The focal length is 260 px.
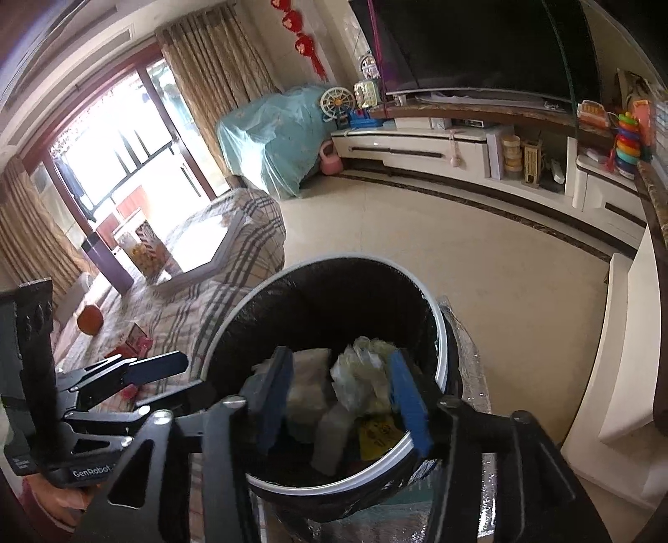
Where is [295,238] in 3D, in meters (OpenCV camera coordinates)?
(-0.237, -0.263, 1.359)

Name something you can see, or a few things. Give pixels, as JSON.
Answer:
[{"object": "paper wad", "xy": [363, 376]}]

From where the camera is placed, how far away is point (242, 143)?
5.627ft

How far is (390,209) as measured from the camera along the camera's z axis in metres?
1.237

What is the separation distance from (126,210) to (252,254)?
3.927 metres

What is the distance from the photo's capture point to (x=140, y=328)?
1.045 feet

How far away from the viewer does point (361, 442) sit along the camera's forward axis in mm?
193

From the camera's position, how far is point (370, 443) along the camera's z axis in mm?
190

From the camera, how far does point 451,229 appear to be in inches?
38.40

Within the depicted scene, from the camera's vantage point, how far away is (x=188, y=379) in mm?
219

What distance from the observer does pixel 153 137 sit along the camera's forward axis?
8.263 feet

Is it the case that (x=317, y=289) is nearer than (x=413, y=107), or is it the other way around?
(x=317, y=289)

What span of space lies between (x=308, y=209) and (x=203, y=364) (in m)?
1.457

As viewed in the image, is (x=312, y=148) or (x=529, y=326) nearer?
(x=529, y=326)

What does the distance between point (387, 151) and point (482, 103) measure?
65.4cm

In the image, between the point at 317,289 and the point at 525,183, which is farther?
the point at 525,183

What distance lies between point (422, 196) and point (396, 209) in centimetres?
16.2

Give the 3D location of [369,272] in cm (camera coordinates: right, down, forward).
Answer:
(2.6, -1.3, 22.1)
